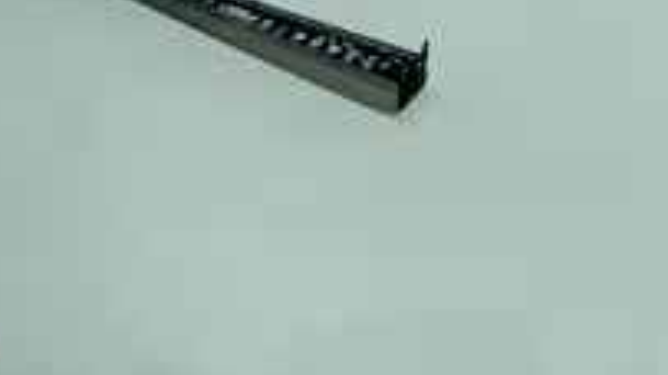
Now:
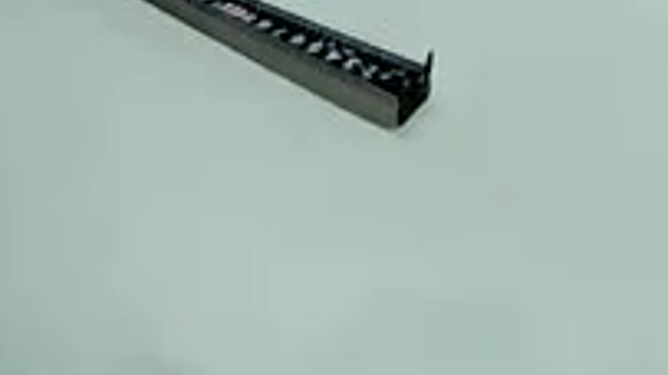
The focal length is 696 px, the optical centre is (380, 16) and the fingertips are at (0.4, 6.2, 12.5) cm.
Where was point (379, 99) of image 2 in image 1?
[378, 86]
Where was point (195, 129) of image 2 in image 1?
[205, 123]
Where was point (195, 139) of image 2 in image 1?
[205, 132]
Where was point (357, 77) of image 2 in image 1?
[356, 67]
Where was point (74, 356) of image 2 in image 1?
[80, 358]
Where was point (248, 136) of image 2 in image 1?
[256, 127]
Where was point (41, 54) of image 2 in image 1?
[50, 60]
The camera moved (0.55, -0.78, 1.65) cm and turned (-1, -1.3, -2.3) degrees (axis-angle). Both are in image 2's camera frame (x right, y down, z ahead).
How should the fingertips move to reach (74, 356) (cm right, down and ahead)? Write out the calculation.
Same point in image 1: (80, 358)
Lens distortion: too large to triangulate
Depth ≈ 19.4 cm
Right of the camera ≈ -10.1 cm
Down from the camera ≈ 11.3 cm
From the fingertips = (right, down, depth) - fingertips = (-10.1, 11.3, 19.4) - (0.4, 6.2, 12.5) = (-10.5, 5.1, 6.9) cm
Would the fingertips close on that exact spot? no
